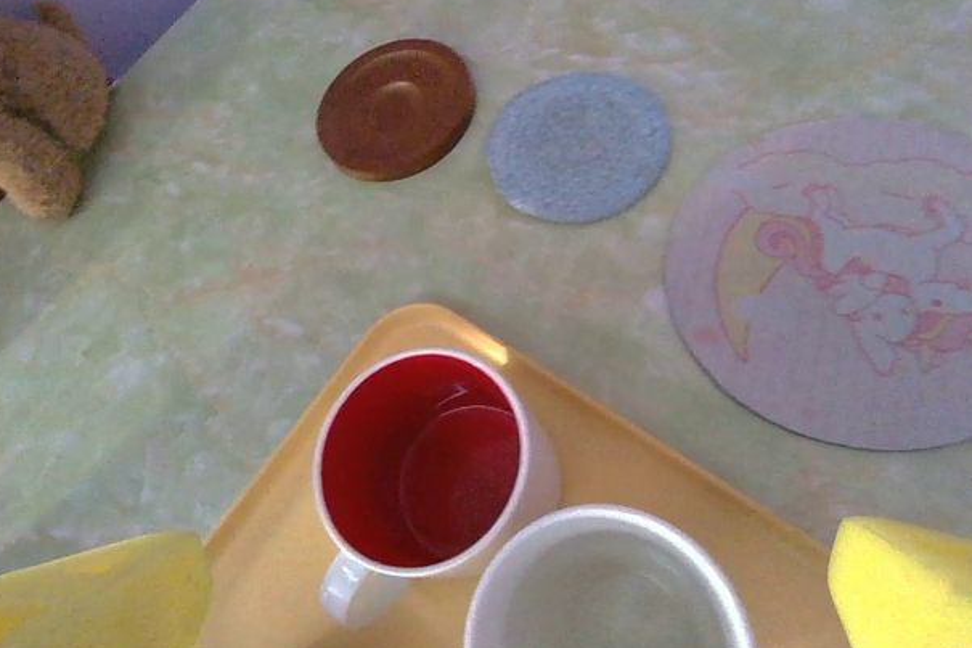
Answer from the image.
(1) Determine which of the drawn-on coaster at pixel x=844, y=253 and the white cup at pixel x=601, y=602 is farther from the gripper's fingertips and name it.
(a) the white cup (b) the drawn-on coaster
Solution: (b) the drawn-on coaster
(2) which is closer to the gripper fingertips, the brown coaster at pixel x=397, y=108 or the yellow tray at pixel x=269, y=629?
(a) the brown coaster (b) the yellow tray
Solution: (b) the yellow tray
